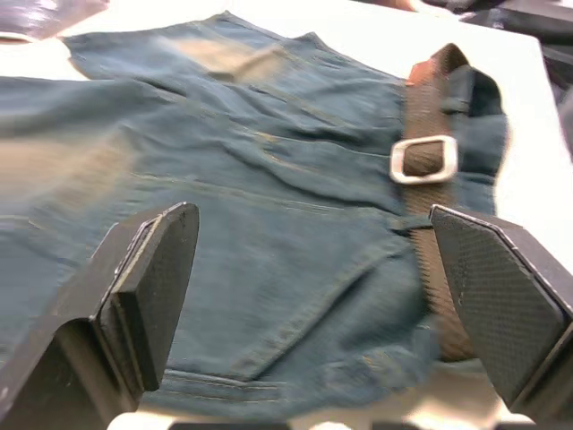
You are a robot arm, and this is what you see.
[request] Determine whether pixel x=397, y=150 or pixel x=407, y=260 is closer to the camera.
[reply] Pixel x=407, y=260
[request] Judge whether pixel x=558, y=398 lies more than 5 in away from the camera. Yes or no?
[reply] No
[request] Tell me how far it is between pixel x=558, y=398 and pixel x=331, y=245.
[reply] 7.3 in
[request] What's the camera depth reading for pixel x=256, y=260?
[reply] 9.4 in
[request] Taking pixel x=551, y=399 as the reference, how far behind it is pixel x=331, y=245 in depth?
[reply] 7.2 in
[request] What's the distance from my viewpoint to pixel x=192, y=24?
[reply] 20.5 in
